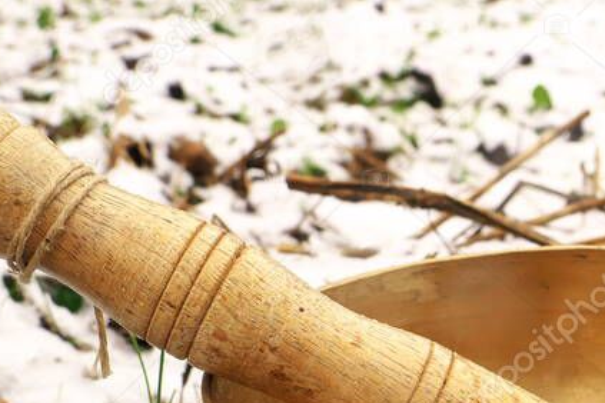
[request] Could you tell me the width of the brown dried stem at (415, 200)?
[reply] 0.6 centimetres
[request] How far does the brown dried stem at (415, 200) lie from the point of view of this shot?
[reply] 48.9 centimetres
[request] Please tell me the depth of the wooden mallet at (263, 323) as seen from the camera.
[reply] 31.3 centimetres
